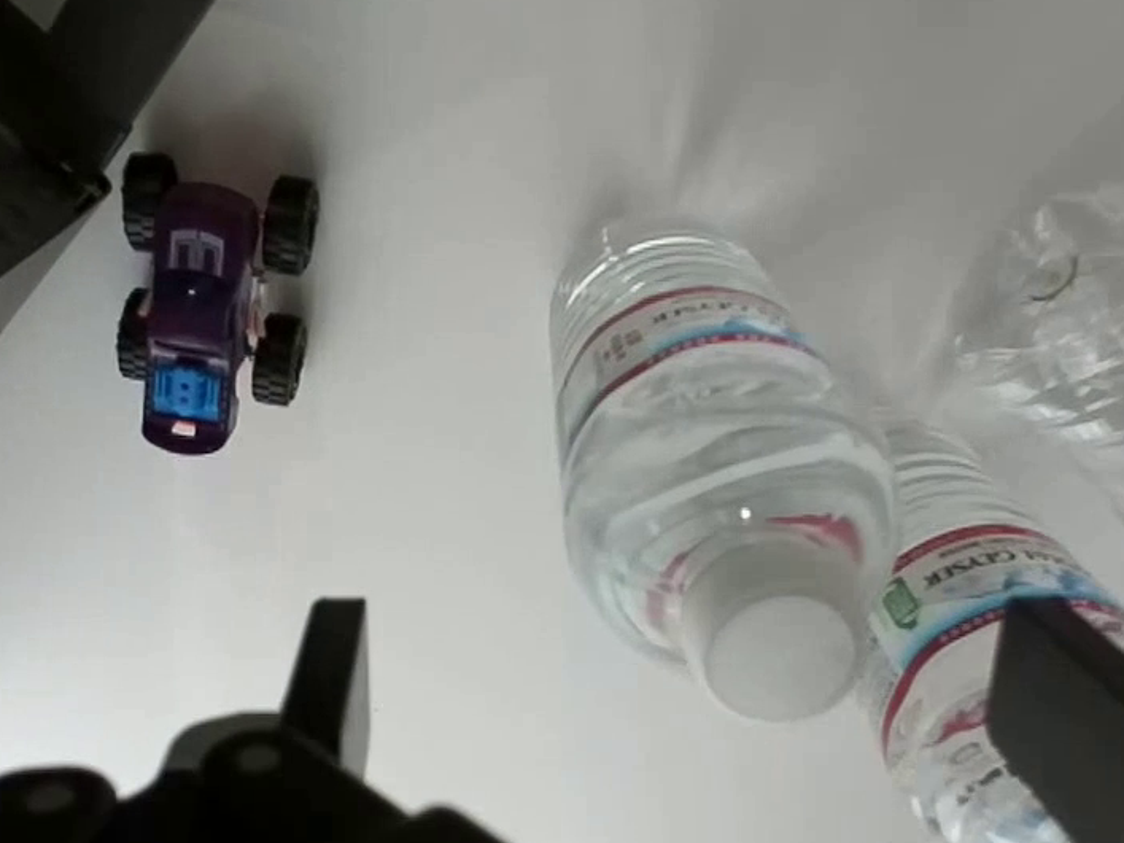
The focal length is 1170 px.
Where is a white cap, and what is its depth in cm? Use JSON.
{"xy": [773, 622], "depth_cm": 19.5}
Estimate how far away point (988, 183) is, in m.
0.351
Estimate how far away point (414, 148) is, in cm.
35.5
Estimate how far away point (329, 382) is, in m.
0.390
